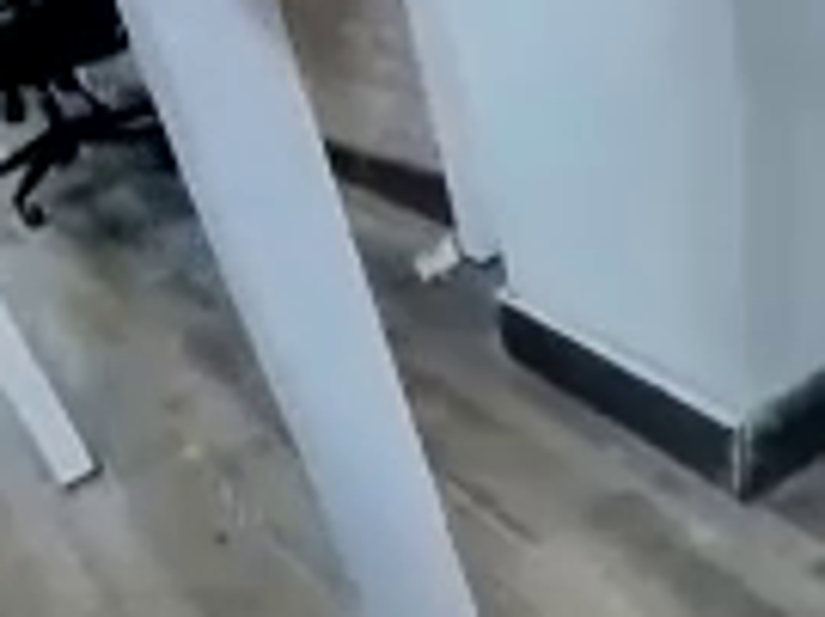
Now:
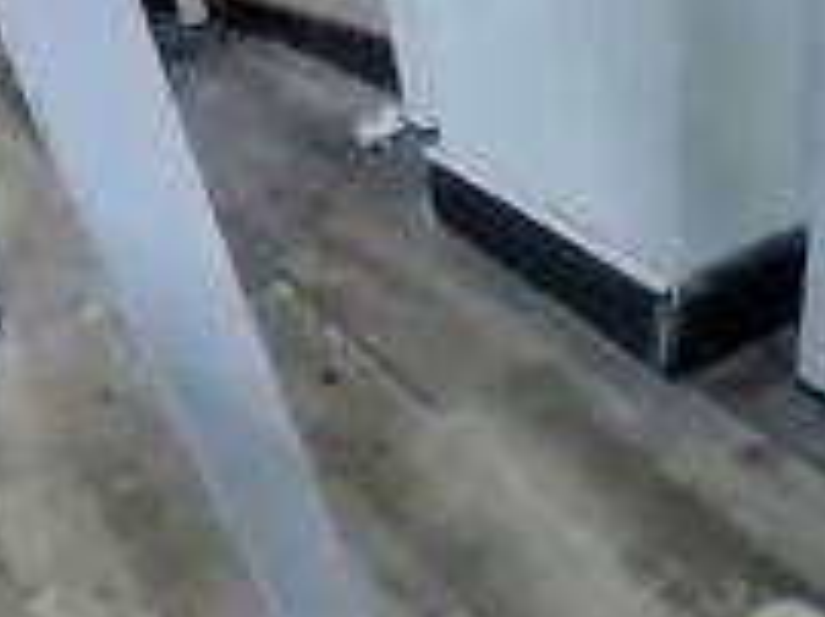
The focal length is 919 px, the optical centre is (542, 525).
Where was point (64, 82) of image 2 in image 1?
[302, 348]
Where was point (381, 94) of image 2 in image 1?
[437, 229]
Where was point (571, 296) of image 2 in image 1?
[648, 429]
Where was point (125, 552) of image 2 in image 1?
out of view
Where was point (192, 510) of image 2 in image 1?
out of view
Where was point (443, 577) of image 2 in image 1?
out of view
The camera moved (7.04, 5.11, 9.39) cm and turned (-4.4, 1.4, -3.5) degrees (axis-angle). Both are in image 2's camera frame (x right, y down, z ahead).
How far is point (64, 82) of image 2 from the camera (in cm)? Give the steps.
Same point in image 1: (302, 348)
Lens distortion: too large to triangulate
Depth ≈ 31.8 cm
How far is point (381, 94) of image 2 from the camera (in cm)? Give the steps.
Same point in image 1: (437, 229)
Lens distortion: too large to triangulate
Depth ≈ 144.9 cm
